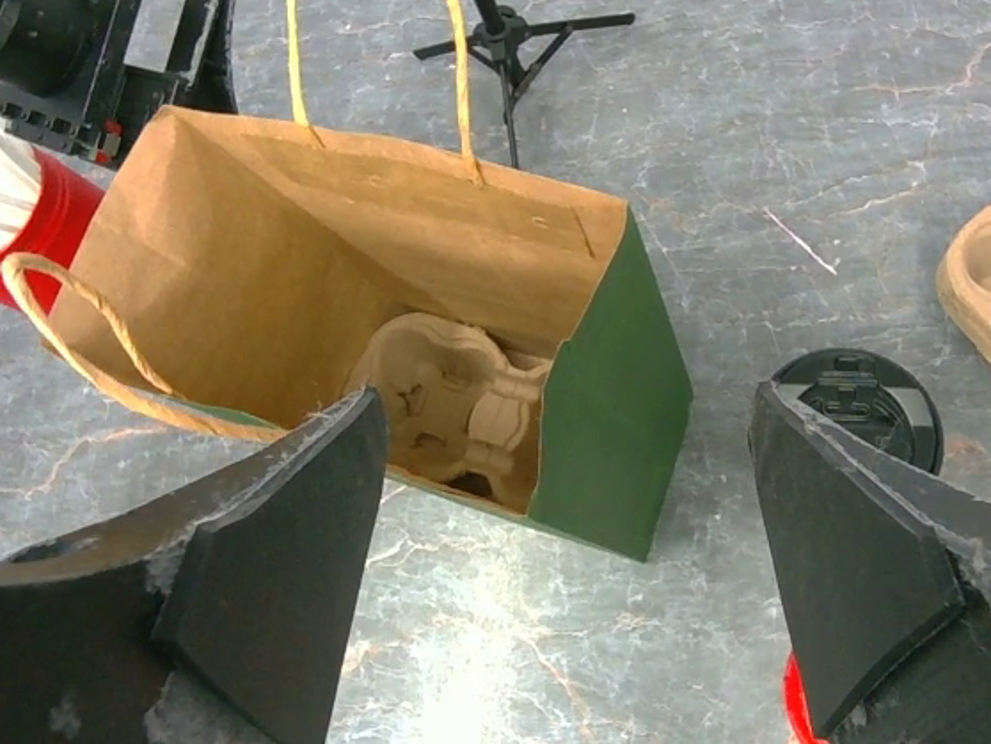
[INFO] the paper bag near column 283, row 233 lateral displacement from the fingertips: left by 14.9 centimeters
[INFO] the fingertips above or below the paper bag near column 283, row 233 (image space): below
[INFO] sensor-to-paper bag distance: 39.4 centimeters
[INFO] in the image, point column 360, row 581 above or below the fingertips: below
